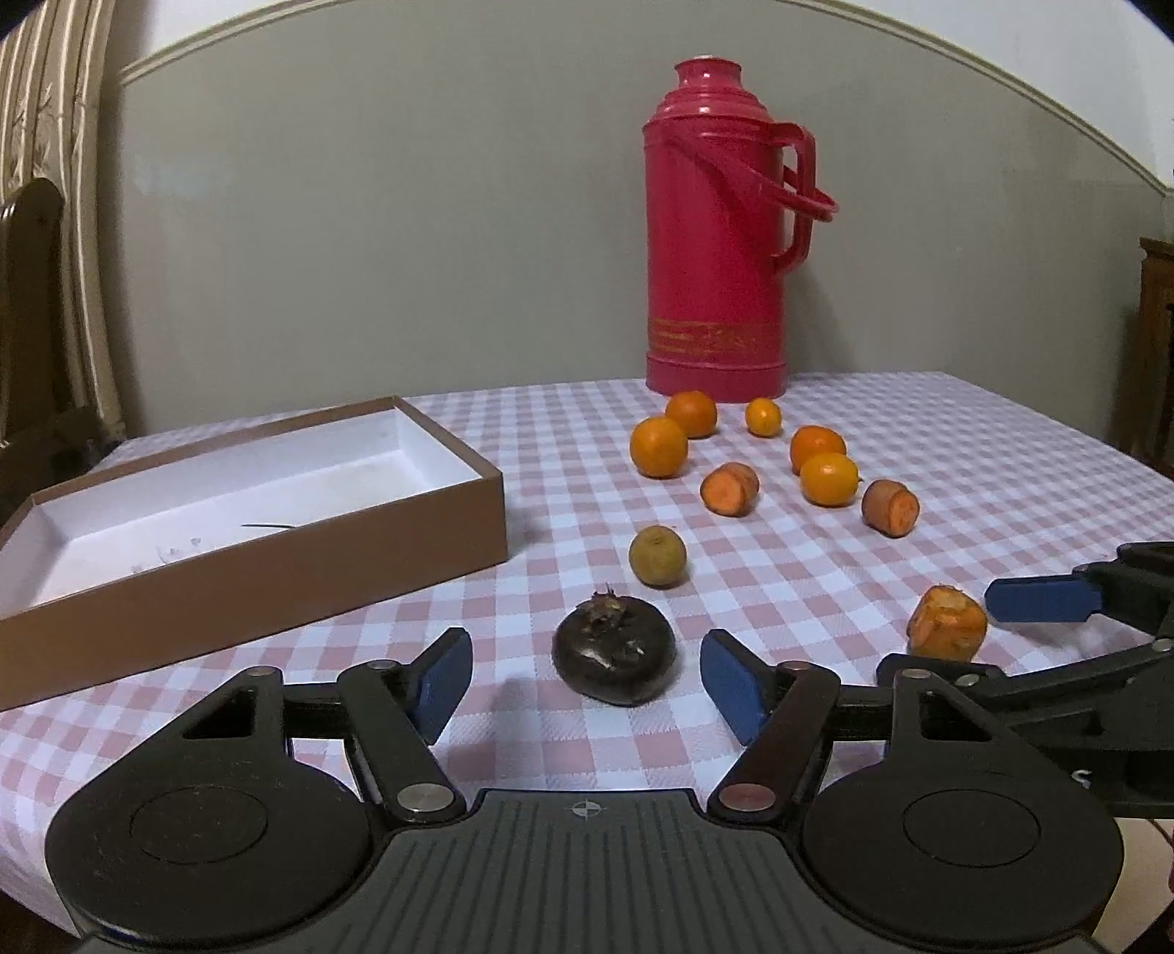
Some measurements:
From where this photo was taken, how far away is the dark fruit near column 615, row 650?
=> 174 millimeters
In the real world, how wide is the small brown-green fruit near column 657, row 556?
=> 26 millimeters
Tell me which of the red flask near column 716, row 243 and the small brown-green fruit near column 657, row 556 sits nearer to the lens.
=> the small brown-green fruit
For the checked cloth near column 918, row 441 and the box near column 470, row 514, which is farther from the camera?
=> the checked cloth
